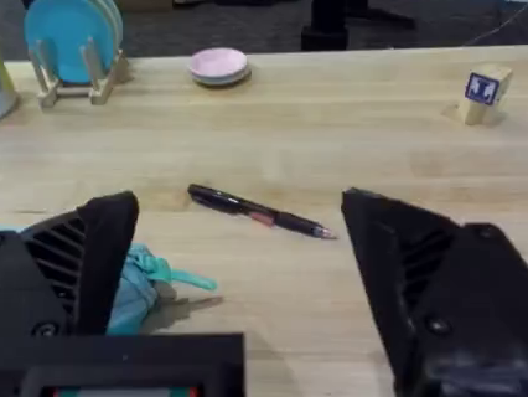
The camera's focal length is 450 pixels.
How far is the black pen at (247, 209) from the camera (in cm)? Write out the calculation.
Physical span ≈ 14.0 cm
Edge pixels: (188, 191), (335, 237)
Span in pixels = √((335 - 188)² + (237 - 191)²) = 154 px
Depth = focal length × physical span / span in pixels = 450 × 14.0 / 154 = 40.9 cm
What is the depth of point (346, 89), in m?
0.559
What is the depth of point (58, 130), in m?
0.536
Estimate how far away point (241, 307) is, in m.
0.338
